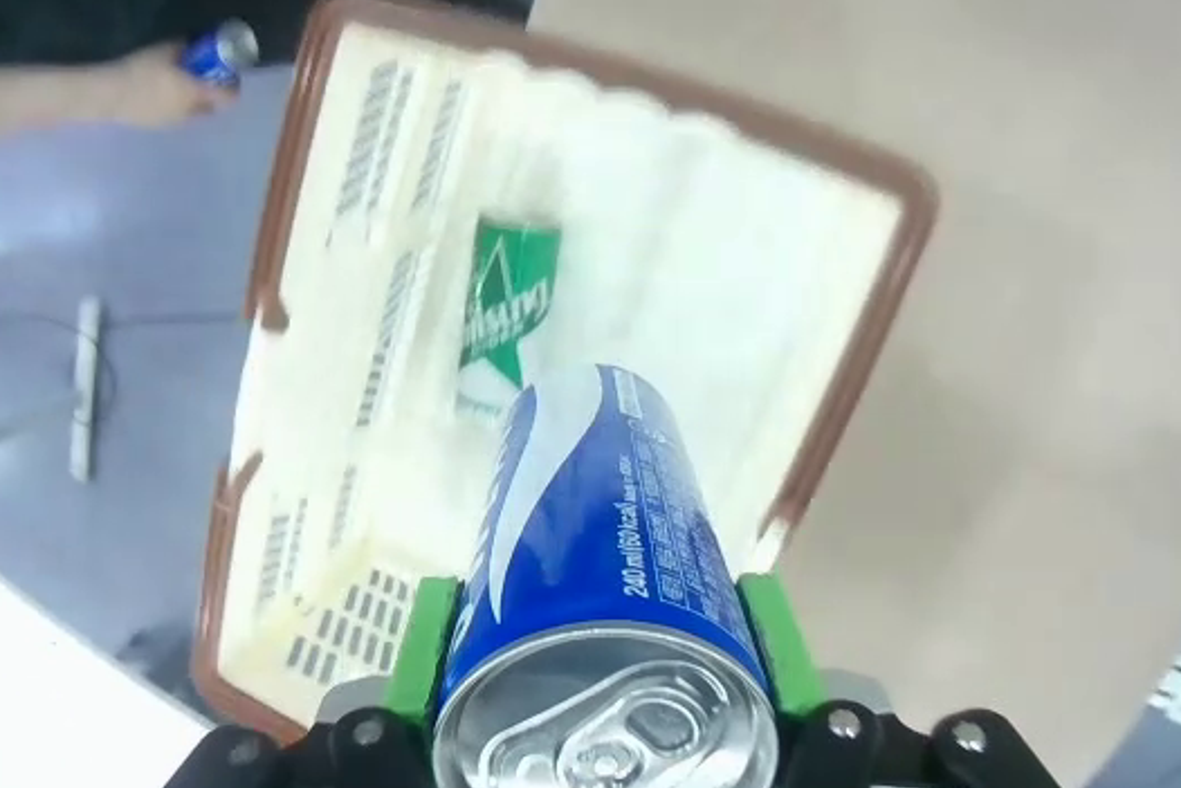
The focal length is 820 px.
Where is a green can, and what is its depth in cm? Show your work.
Pixel: (517, 254)
Opposite edges: (466, 314), (542, 324)
Size in the image = √((542 - 466)² + (324 - 314)²) = 77 px
Physical size ≈ 4.5 cm
Distance from the camera = focal length × physical size / size in the image = 820 × 4.5 / 77 = 47.9 cm
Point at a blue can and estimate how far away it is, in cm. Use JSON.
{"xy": [607, 737], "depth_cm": 11.0}
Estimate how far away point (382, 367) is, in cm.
50.3
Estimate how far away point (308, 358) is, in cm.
39.8
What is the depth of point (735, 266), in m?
0.474
